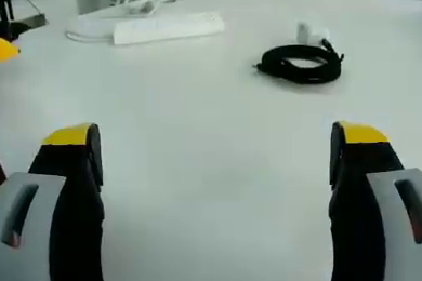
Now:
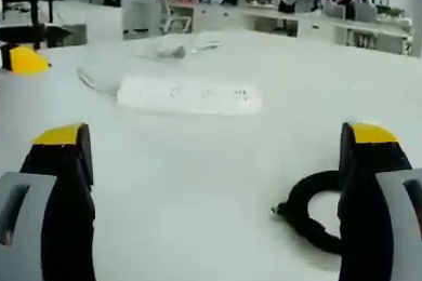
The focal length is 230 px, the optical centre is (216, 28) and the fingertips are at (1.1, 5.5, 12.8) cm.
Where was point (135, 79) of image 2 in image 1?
[124, 22]
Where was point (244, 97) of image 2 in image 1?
[213, 20]
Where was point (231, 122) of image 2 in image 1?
[207, 38]
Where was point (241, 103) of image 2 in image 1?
[212, 24]
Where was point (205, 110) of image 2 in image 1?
[184, 34]
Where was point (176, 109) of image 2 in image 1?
[161, 37]
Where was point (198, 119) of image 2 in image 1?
[181, 40]
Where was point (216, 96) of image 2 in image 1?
[192, 21]
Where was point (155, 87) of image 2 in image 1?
[141, 25]
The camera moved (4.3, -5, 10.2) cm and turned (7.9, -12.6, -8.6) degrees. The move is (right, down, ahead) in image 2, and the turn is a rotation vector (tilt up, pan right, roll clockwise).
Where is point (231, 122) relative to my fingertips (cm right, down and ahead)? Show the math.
Same point in image 1: (207, 38)
Lens distortion: too large to triangulate
Estimated depth ≈ 28.6 cm
Right of the camera ≈ 2.0 cm
Down from the camera ≈ 12.5 cm
From the fingertips = (right, down, depth) − fingertips = (2.0, 12.5, 28.6) − (1.1, 5.5, 12.8) = (0.9, 7.0, 15.8) cm
Between the fingers? no
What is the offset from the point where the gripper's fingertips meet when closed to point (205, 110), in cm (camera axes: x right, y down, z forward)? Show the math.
Same point in image 1: (184, 34)
Lens distortion: too large to triangulate
Estimated depth ≈ 30.4 cm
Right of the camera ≈ -1.5 cm
Down from the camera ≈ 11.5 cm
From the fingertips = (right, down, depth) − fingertips = (-1.5, 11.5, 30.4) − (1.1, 5.5, 12.8) = (-2.6, 6.0, 17.6) cm
Between the fingers? no
